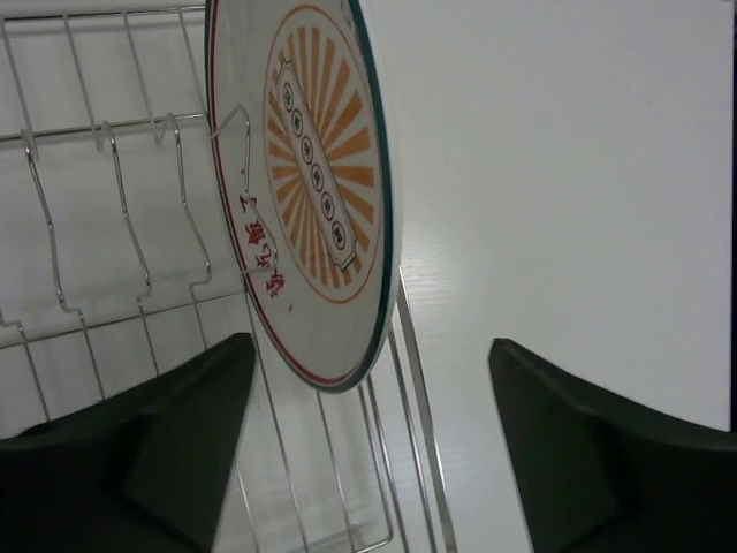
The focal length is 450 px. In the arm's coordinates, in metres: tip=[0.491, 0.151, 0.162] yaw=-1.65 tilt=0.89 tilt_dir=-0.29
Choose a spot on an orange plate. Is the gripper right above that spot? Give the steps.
Orange plate: at (311, 196)
Where the gripper would land: (366, 346)
Offset right in the picture: about -0.016 m
Offset up in the picture: about 0.052 m
Picture right, in the arm's axes = (cos(yaw), sin(yaw)) = (cos(-1.65), sin(-1.65)) = (-0.079, -0.997)
Picture up, in the arm's axes = (-sin(yaw), cos(yaw)) = (0.997, -0.079)
Move = offset right * picture right + offset up * picture up = -0.016 * (-0.079, -0.997) + 0.052 * (0.997, -0.079) = (0.053, 0.012) m
New position = tip + move = (0.491, 0.151) + (0.053, 0.012) = (0.544, 0.163) m
Distance to move = sqrt(0.053^2 + 0.012^2) = 0.054 m
Lined up (within 0.02 m)? 0.054 >= 0.02, so no
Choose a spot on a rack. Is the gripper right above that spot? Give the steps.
Rack: at (405, 346)
Where the gripper would land: (366, 346)
Offset right in the picture: about 0.074 m
Offset up in the picture: about -0.024 m
Picture right, in the arm's axes = (cos(yaw), sin(yaw)) = (cos(-1.65), sin(-1.65)) = (-0.079, -0.997)
Picture up, in the arm's axes = (-sin(yaw), cos(yaw)) = (0.997, -0.079)
Move = offset right * picture right + offset up * picture up = 0.074 * (-0.079, -0.997) + (-0.024) * (0.997, -0.079) = (-0.030, -0.072) m
New position = tip + move = (0.491, 0.151) + (-0.030, -0.072) = (0.461, 0.079) m
Distance to move = sqrt((-0.030)^2 + (-0.072)^2) = 0.078 m
Lined up (within 0.02 m)? 0.078 >= 0.02, so no
